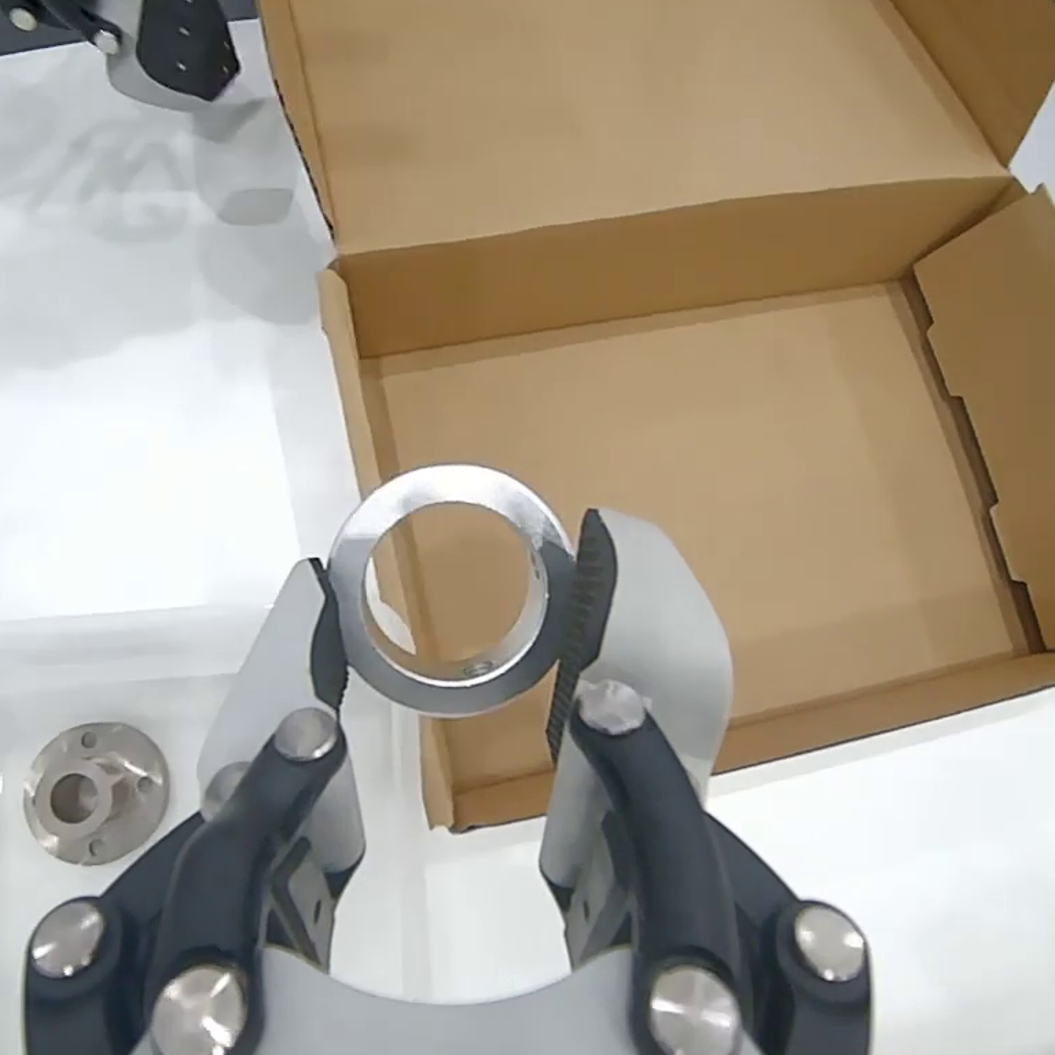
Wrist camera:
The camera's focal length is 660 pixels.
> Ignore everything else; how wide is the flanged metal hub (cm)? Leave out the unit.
5.5
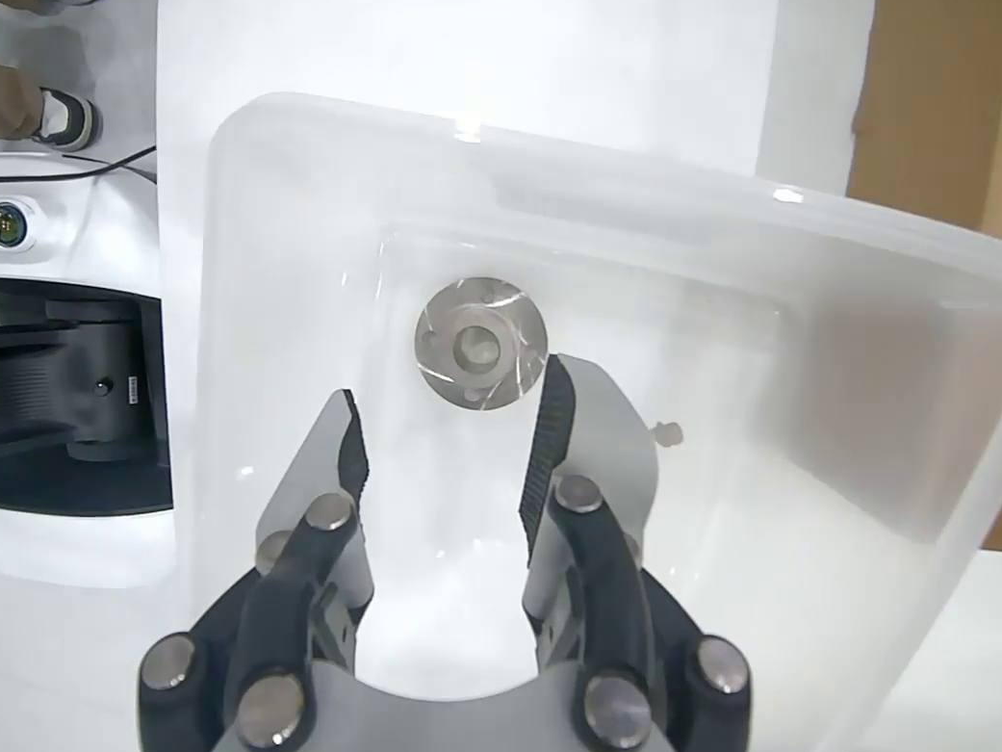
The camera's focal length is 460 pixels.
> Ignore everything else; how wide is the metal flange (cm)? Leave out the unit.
5.7
